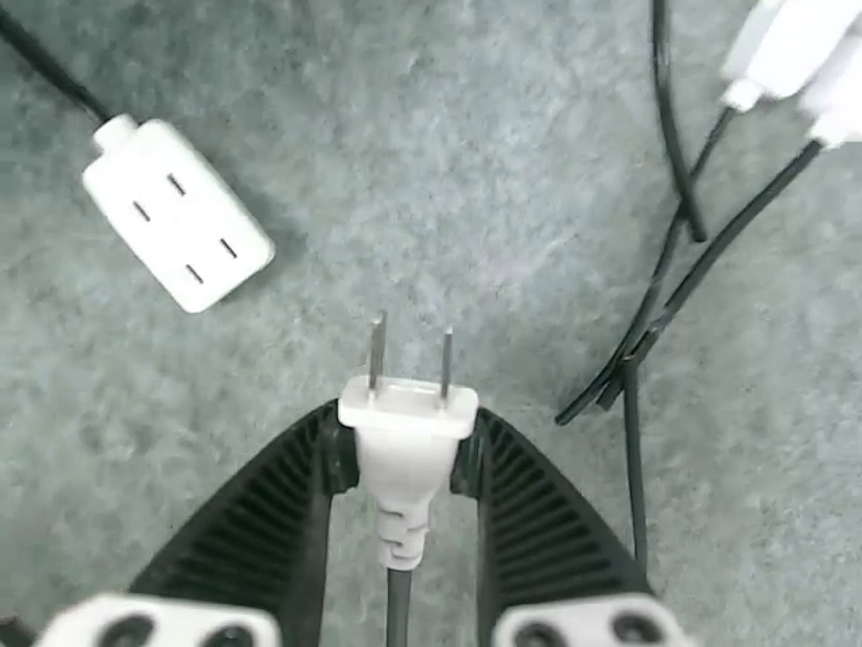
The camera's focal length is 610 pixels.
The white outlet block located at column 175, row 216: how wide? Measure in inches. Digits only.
1.3
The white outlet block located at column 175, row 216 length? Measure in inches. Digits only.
2.2
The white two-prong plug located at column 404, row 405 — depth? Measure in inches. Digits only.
4.7
